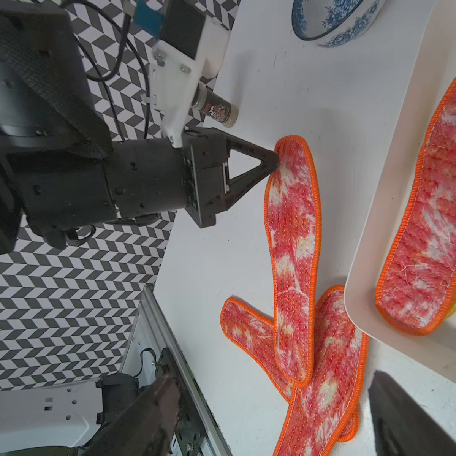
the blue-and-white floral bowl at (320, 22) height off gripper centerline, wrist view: up: 0.169 metres
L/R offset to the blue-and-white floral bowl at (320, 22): right: 0.081 metres
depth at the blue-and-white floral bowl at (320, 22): 0.315 metres
